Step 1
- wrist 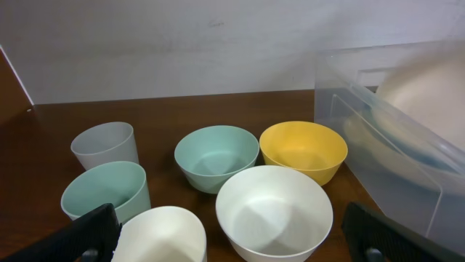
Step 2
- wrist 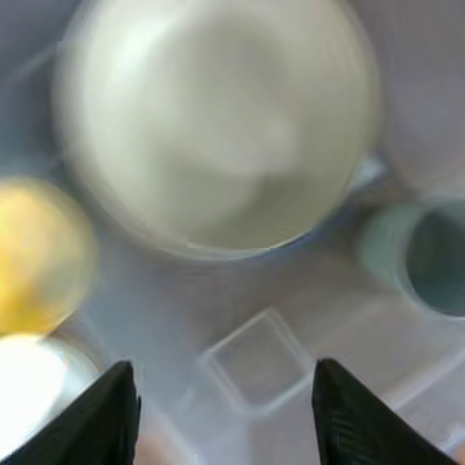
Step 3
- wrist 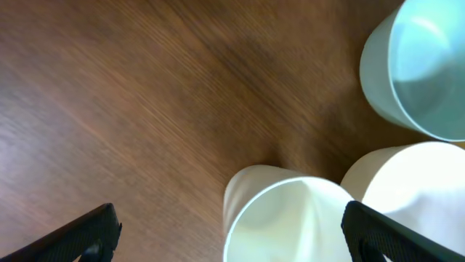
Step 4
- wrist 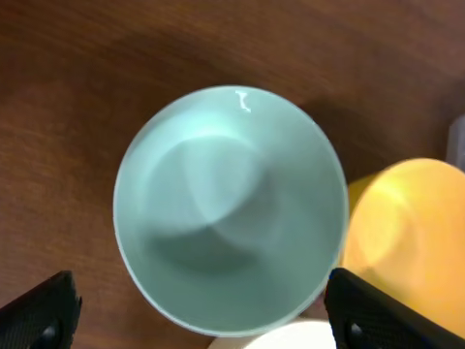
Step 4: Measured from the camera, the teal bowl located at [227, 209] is 20 centimeters away.
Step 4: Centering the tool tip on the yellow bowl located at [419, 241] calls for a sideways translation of 16 centimeters to the right.
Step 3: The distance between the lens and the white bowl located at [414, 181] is 21 centimeters.
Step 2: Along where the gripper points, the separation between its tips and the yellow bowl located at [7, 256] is 23 centimeters.
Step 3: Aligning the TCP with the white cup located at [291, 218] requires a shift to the right.
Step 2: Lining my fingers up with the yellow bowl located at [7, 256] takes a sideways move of 19 centimeters to the left.
